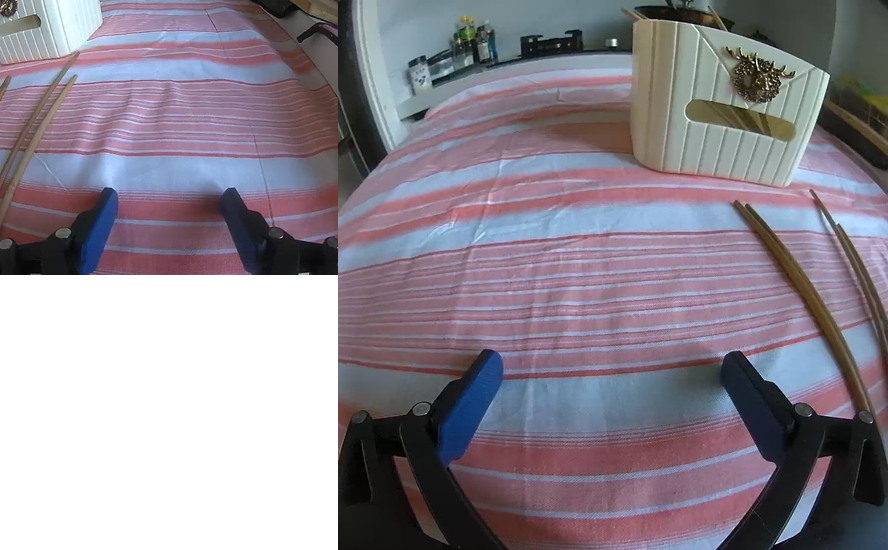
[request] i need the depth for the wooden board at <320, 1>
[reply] 220 millimeters
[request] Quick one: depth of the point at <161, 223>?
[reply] 113 millimeters
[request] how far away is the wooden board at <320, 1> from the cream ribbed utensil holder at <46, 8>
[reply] 394 millimeters
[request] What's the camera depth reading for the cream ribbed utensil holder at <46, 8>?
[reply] 175 millimeters
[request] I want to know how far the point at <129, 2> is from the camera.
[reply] 356 millimeters
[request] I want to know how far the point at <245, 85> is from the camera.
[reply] 185 millimeters
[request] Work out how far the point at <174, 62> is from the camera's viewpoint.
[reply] 207 millimeters
